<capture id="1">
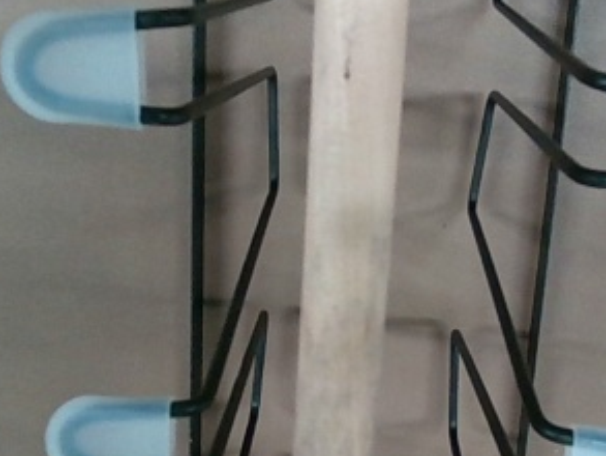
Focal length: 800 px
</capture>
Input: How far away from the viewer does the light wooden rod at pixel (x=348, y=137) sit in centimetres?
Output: 11.7
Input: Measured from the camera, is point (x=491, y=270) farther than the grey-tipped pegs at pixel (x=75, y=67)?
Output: Yes
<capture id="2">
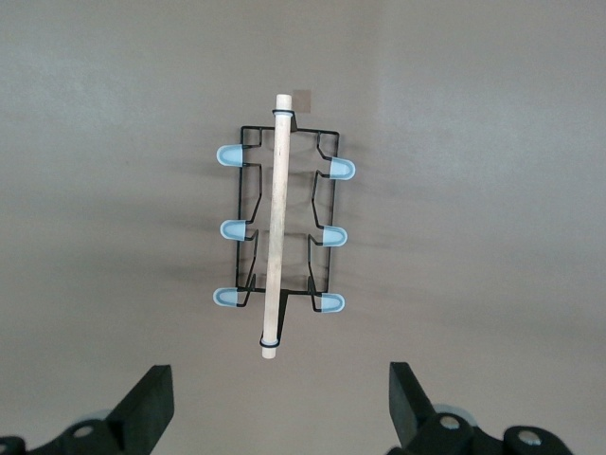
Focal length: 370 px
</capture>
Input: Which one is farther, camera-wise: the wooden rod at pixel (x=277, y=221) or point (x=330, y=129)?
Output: point (x=330, y=129)
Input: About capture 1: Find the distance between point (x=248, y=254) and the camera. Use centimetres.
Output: 30.5
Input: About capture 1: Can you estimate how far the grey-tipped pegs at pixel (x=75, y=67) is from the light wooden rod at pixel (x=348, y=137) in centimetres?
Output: 5.3
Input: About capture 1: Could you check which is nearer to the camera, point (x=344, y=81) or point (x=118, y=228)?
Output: point (x=344, y=81)
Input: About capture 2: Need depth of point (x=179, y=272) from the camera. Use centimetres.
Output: 52.9
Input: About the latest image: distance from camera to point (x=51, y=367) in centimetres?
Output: 55.6
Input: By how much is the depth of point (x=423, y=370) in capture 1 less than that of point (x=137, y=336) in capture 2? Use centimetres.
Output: 23.6
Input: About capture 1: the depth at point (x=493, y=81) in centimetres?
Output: 28.1
